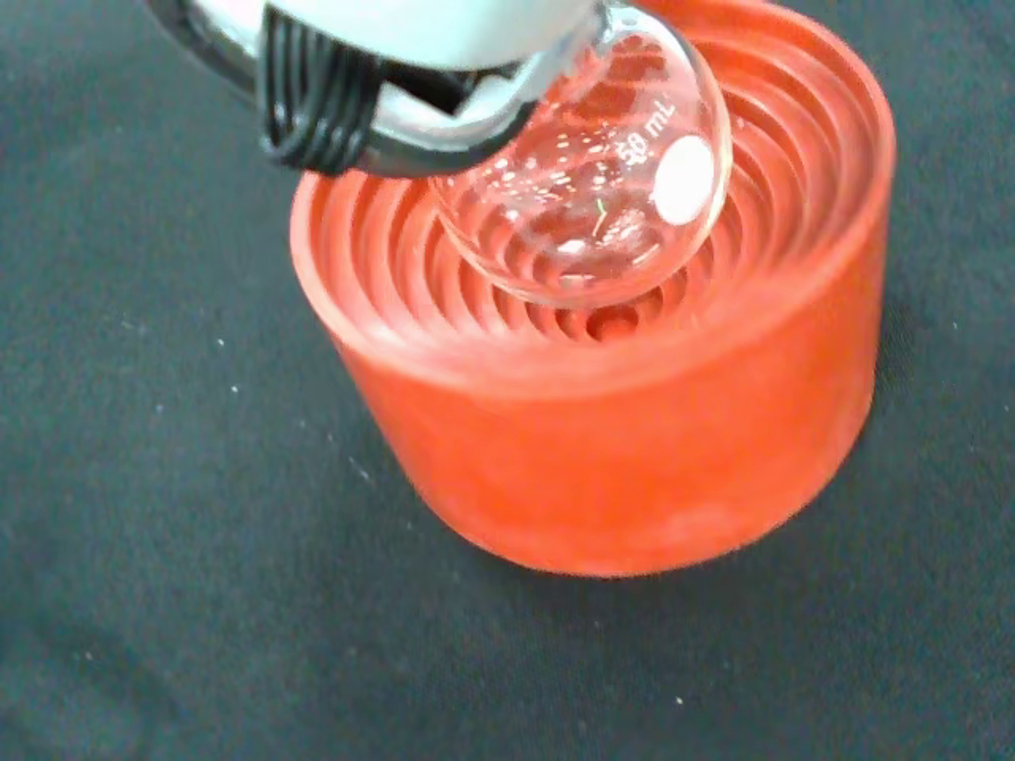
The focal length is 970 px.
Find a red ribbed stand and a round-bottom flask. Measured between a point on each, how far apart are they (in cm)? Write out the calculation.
Red ribbed stand: pixel (633, 428), depth ≈ 13.0 cm
Round-bottom flask: pixel (593, 181), depth ≈ 14.3 cm
Offset in the image plane ≈ 3.6 cm
Depth offset = 14.3 - 13.0 = 1.3 cm
Total distance = √(offset in the image plane² + depth offset²) = √(3.6² + 1.3²) = 3.8 cm
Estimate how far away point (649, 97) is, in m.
0.14
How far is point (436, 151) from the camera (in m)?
0.11
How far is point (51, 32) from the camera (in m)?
0.32
